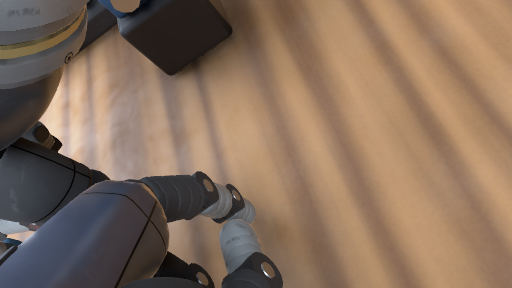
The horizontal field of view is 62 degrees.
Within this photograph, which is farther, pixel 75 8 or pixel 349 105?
pixel 349 105

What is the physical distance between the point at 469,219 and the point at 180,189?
0.397 feet

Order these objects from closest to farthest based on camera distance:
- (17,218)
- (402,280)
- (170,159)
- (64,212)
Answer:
(64,212), (17,218), (402,280), (170,159)

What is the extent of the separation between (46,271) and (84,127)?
27.6 centimetres

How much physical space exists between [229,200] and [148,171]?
109 mm

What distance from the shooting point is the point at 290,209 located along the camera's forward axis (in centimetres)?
22.2

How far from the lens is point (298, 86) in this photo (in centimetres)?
25.4

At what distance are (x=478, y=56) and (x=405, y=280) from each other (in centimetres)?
11.4

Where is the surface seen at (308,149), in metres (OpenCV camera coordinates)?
(0.029, 0.003, 0.232)

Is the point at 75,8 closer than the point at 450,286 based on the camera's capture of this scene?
Yes

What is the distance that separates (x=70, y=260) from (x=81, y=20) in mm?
76

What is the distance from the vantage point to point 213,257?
23.3cm

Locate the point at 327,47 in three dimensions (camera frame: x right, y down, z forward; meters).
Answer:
(0.043, -0.058, 0.256)

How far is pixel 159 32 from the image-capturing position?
280mm

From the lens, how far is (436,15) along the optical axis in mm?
228

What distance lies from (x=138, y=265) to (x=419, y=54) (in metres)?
0.181

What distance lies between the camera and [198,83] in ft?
0.981

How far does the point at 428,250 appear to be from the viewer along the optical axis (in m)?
0.182

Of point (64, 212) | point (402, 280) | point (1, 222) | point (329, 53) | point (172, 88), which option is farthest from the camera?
point (172, 88)

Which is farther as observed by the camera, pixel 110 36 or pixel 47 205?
pixel 110 36

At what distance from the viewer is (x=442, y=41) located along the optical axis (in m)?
0.220

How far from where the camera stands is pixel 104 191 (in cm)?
12.6

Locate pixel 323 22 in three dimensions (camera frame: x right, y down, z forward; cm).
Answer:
(4.2, -7.6, 26.6)
